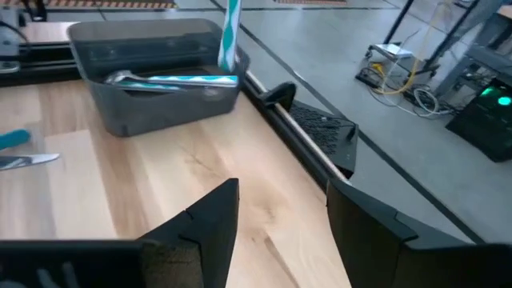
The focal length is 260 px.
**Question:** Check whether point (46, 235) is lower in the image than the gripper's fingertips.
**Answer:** yes

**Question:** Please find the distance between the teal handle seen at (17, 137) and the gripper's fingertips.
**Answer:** 31.3 cm

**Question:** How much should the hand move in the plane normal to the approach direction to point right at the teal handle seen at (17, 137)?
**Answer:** 26.8 cm to the left / 3.2 cm down

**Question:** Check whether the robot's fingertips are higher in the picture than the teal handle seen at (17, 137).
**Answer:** no

